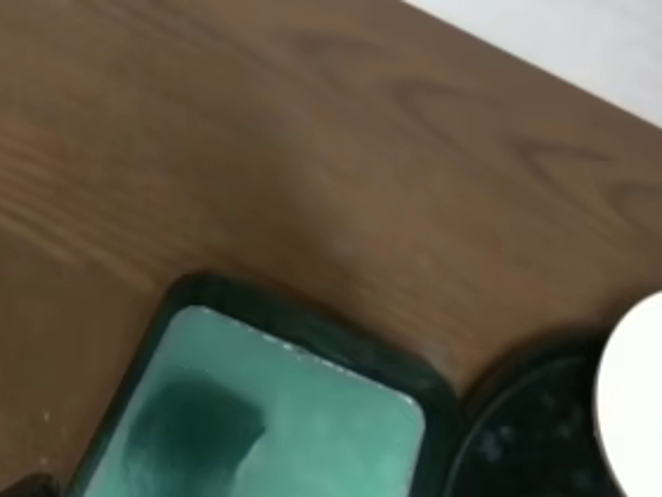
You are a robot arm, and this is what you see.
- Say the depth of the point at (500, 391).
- It's 510 millimetres away.
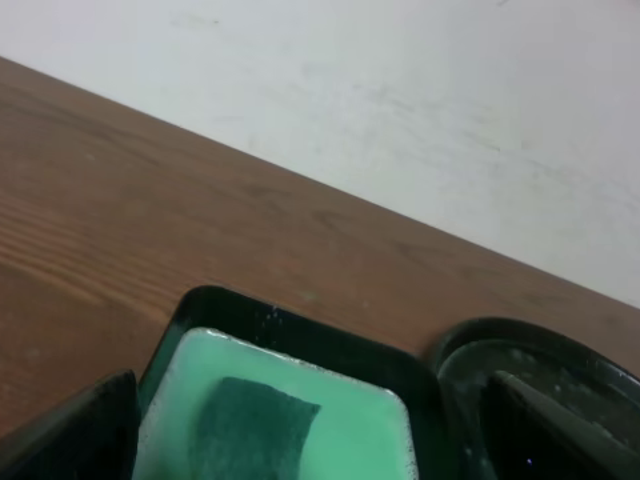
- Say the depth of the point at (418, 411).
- It's 315 millimetres away.
